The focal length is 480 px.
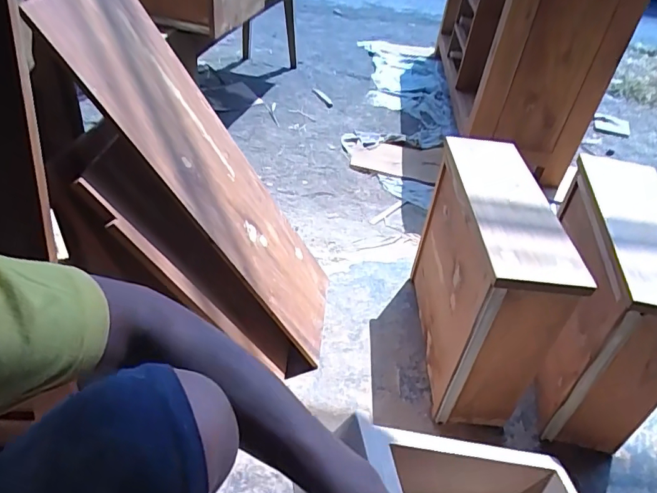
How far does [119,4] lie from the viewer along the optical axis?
2.413 feet

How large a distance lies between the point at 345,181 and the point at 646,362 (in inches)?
43.26

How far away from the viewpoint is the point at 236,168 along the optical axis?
0.893 m

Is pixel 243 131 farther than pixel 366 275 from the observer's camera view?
Yes

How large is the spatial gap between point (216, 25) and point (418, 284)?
1.064 meters

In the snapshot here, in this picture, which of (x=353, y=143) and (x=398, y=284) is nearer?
(x=398, y=284)

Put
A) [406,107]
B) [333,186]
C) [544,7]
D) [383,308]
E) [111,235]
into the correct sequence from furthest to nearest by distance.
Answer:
1. [406,107]
2. [333,186]
3. [544,7]
4. [383,308]
5. [111,235]

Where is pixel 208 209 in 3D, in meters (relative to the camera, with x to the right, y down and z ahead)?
(-0.194, -0.060, 0.779)

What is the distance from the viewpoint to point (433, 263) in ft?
3.234

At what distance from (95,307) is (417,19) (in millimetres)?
2480

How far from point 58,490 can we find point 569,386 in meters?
0.741

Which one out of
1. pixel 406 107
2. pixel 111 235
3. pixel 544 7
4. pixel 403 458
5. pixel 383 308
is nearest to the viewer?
pixel 403 458

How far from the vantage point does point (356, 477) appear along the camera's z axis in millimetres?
404

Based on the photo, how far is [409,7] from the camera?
7.339 ft

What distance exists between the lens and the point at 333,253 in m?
1.302

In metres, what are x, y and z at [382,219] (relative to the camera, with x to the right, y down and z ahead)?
(0.167, -0.082, 1.473)

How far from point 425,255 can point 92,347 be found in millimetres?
791

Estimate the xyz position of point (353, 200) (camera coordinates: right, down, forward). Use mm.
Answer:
(84, -153, 1591)

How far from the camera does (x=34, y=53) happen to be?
0.632 m

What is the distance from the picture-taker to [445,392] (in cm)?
82.2

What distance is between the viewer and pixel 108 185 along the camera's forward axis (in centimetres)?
74.2

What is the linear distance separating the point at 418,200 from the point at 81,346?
140.8 centimetres
